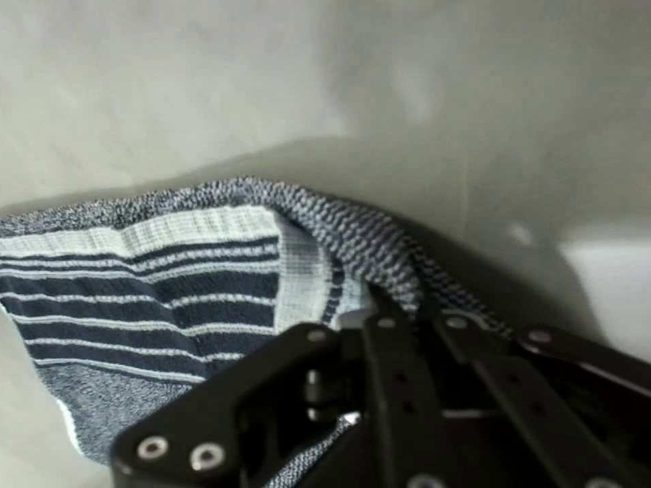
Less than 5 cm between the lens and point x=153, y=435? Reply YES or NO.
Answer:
NO
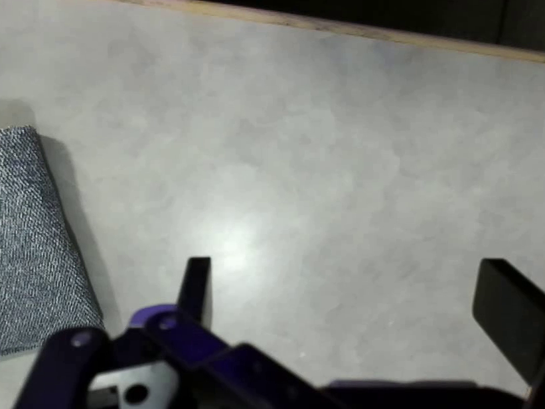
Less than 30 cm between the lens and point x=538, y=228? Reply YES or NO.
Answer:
NO
